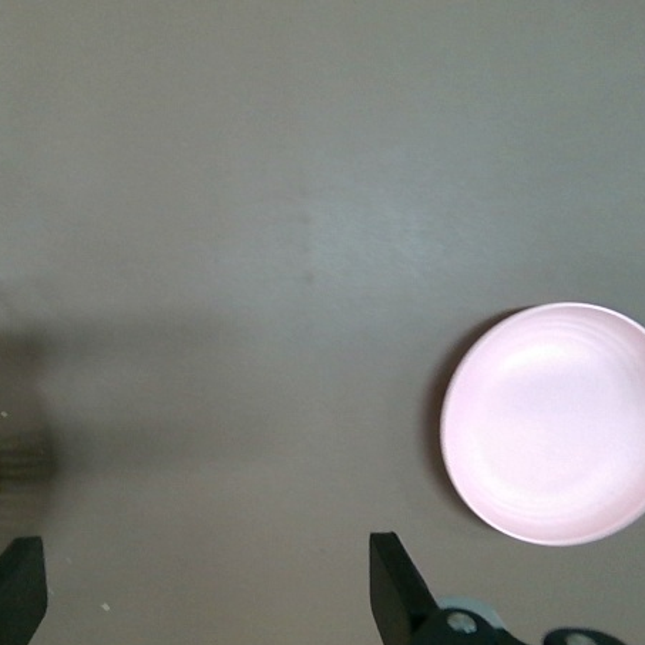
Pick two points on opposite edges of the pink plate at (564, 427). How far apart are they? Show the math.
Actual size ≈ 19.7 cm
Opposite edges: (564, 303), (564, 544)
Apparent size = 544 - 303 = 241 px
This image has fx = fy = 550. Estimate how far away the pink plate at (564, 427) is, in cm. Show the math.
Depth = focal length × actual size / apparent size = 550 × 19.7 / 241 = 45.0 cm
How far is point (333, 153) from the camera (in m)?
0.435
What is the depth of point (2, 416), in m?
0.444
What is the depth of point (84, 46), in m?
0.425
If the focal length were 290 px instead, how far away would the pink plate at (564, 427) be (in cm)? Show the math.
Depth = focal length × actual size / apparent size = 290 × 19.7 / 241 = 23.7 cm
